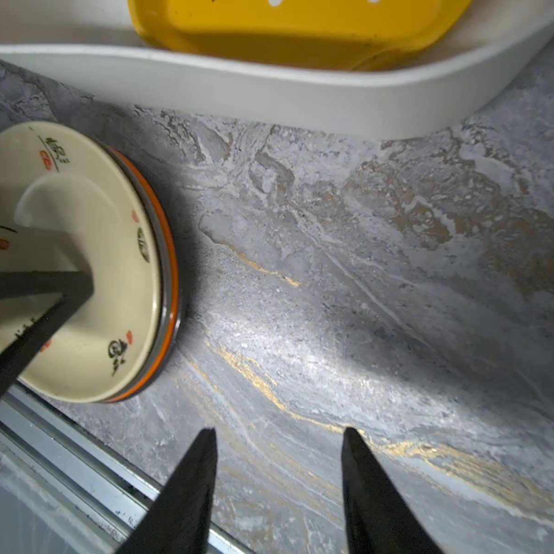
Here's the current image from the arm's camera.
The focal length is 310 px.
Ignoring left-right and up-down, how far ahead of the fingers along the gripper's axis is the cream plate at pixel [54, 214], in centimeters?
13.6 cm forward.
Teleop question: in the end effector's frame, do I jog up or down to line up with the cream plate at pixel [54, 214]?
In the gripper's frame, the vertical direction toward the cream plate at pixel [54, 214] is up.
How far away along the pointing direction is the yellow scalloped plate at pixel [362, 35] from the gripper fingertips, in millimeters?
92 mm ahead.
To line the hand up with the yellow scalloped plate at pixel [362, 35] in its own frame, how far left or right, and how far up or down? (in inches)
The sideways and vertical offset from the gripper's axis to the yellow scalloped plate at pixel [362, 35] is 1.5 in to the right and 4.3 in up.
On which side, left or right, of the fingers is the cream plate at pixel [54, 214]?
Left, I think.
